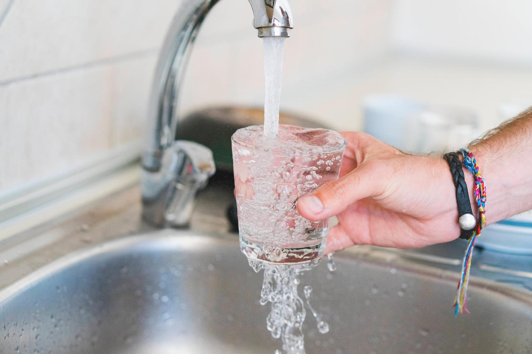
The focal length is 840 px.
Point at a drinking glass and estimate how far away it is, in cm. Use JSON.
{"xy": [282, 189], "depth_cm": 53.4}
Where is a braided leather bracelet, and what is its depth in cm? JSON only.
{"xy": [461, 196], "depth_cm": 61.7}
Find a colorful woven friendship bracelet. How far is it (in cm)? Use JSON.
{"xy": [476, 232], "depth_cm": 62.9}
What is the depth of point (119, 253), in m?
0.70
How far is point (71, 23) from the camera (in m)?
0.72
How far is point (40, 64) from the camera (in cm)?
69.7
